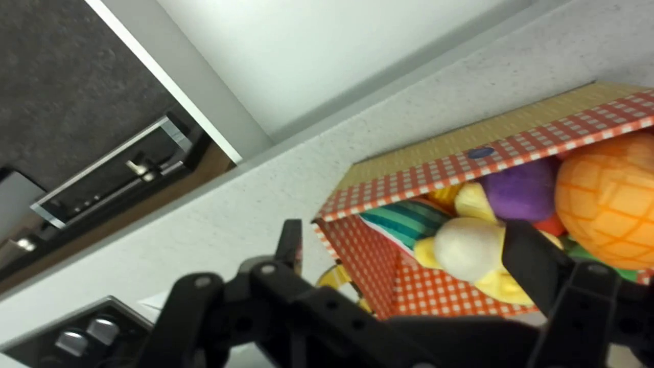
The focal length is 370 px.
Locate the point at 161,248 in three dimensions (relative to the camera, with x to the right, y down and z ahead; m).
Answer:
(-0.205, 0.078, 0.460)

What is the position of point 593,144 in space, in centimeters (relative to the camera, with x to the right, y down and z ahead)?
(18.4, -2.8, 26.1)

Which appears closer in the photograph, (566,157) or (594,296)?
(594,296)

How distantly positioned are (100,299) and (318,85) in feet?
1.42

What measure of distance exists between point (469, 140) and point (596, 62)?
11.9cm

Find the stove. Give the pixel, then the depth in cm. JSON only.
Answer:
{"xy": [76, 326], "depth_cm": 58.9}

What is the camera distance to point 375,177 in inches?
12.56

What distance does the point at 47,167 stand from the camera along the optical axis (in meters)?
1.52

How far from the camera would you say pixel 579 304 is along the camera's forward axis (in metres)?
0.09

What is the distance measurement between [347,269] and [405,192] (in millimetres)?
95

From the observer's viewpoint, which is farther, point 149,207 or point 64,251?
point 64,251

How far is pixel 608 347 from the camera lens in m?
0.08

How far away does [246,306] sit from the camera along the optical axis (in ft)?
0.37

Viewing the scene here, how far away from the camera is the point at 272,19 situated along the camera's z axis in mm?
449

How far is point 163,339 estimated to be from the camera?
0.285 feet

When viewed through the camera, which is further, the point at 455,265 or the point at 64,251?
the point at 64,251

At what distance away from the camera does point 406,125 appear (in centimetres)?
34.8

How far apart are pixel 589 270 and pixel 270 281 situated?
9.6cm
